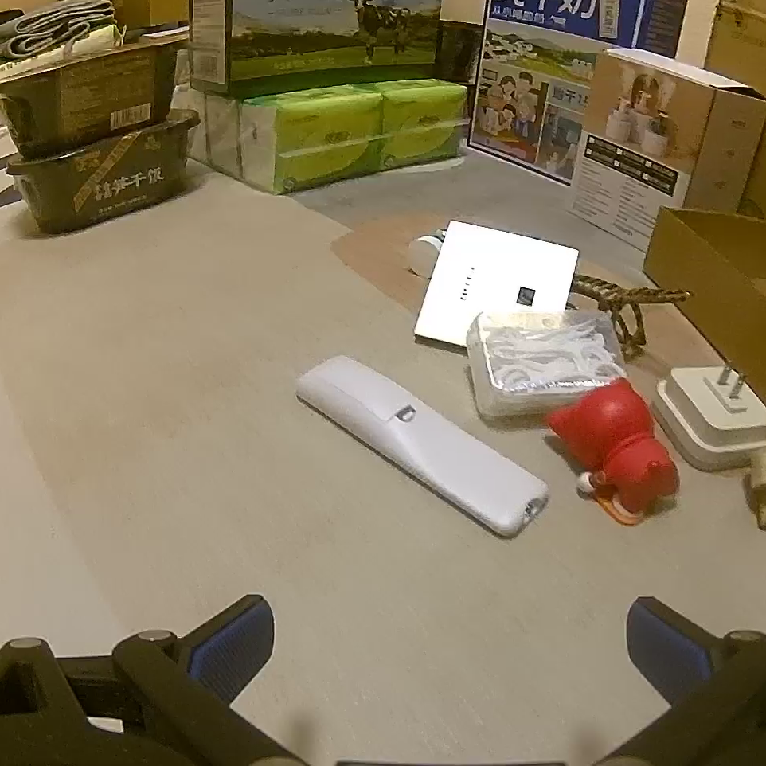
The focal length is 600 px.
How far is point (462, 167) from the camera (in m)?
0.64
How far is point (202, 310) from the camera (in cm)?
37.6
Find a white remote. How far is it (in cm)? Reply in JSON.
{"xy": [394, 423], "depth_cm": 29.5}
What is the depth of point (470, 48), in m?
0.63
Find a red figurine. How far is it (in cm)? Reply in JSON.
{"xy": [607, 430], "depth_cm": 28.0}
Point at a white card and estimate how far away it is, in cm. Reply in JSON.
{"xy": [487, 267], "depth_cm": 37.0}
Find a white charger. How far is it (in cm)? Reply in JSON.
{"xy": [717, 423], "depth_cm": 30.6}
